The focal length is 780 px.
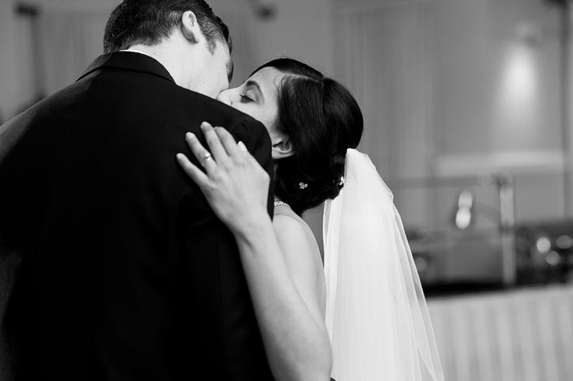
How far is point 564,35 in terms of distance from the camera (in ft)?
29.5

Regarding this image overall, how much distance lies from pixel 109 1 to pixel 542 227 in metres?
5.19

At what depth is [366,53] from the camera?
9084 mm

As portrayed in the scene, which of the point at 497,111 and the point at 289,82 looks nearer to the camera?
the point at 289,82

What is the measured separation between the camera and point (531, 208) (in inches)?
348

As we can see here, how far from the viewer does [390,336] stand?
6.71 ft

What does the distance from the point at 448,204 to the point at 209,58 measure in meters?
7.39

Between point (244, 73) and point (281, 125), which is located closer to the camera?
point (281, 125)

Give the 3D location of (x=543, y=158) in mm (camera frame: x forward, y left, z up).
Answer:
(8860, -2940, 362)

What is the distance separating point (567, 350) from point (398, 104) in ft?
16.1

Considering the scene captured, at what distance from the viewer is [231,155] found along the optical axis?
122 centimetres

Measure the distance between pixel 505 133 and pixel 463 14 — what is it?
142 centimetres

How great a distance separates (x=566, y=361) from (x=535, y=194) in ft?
15.4

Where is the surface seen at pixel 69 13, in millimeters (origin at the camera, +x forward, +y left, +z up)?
(8449, 2351, 1915)

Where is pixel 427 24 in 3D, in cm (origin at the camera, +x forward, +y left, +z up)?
(880, -159, 188)

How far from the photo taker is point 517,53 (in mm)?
8791

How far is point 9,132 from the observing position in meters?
1.32

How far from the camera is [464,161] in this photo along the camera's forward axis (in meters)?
8.66

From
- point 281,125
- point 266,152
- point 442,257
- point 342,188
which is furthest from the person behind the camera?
point 442,257

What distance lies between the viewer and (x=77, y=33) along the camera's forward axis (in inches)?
334

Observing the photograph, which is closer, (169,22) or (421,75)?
(169,22)

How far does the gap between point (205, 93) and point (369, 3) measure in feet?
26.1

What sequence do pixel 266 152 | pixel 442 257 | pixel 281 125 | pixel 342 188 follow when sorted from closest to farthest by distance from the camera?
1. pixel 266 152
2. pixel 281 125
3. pixel 342 188
4. pixel 442 257
